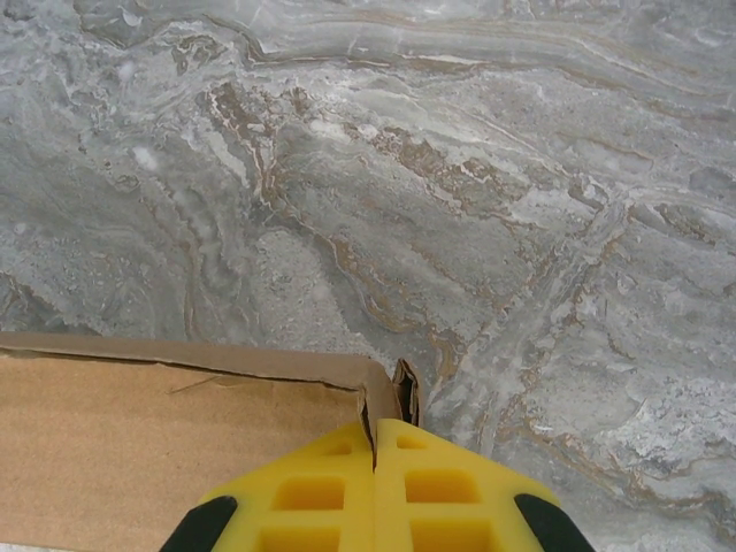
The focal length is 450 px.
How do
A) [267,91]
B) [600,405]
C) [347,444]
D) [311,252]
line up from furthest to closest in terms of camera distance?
[267,91]
[311,252]
[600,405]
[347,444]

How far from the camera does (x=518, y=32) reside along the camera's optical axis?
0.367m

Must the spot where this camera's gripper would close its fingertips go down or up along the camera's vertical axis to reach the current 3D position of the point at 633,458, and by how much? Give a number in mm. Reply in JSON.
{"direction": "down", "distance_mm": 64}

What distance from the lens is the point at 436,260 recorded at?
30.2 cm

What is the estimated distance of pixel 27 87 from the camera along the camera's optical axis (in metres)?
0.427

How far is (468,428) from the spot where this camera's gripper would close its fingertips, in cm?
18.4

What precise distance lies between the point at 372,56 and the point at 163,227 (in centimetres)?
22.1

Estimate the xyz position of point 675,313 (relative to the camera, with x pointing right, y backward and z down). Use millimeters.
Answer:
(184, -268, 22)

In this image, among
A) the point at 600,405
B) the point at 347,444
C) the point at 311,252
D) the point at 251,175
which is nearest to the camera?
the point at 347,444

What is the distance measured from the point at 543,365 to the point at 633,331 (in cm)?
5.8

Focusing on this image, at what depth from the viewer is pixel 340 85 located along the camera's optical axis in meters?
0.372

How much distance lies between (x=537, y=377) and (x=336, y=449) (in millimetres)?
215

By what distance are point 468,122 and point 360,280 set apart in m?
0.149

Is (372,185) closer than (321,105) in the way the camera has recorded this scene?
Yes

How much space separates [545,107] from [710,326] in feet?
0.610

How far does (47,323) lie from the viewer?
0.326 m

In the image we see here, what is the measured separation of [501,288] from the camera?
289mm

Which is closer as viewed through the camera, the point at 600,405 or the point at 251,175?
the point at 600,405

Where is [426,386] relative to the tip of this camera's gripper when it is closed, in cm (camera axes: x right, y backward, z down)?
(3.3, -17.9, 3.2)

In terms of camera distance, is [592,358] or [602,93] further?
[602,93]

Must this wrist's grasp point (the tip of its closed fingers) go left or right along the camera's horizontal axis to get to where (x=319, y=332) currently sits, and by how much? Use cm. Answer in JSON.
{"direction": "left", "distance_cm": 3.4}

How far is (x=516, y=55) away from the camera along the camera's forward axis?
1.177ft

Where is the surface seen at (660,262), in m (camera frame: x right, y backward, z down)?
(0.183, -0.280, -0.009)

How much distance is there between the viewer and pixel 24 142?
0.400 meters

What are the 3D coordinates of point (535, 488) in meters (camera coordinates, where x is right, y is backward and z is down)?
(0.024, -0.065, 0.031)

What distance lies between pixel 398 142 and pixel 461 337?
0.518 feet

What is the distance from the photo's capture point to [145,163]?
14.57 inches
